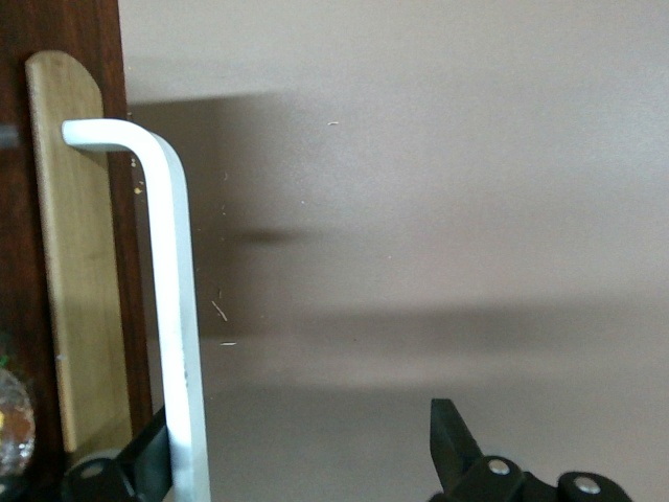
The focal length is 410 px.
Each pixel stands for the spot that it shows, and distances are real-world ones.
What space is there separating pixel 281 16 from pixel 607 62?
211mm

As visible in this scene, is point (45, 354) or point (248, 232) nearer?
point (45, 354)

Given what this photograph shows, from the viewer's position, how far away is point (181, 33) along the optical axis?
10.60 inches

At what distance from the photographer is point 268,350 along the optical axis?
0.930ft

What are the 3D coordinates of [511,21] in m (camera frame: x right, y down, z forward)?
(0.111, -0.149, 0.256)

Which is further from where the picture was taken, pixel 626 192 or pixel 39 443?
pixel 626 192

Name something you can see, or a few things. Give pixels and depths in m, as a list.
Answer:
- handle (172, 294): 0.122 m

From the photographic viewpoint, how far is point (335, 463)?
28.7 centimetres

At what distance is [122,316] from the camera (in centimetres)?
16.0

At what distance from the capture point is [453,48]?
25.9 centimetres

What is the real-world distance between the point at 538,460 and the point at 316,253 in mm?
210

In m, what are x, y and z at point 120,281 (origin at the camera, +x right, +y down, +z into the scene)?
(-0.085, 0.010, 0.159)

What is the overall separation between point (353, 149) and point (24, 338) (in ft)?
0.67

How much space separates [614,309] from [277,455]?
9.92 inches

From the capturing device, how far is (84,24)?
0.15 metres

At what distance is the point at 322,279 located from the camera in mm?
277

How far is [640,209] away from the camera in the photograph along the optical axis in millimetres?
260

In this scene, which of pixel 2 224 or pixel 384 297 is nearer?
pixel 2 224
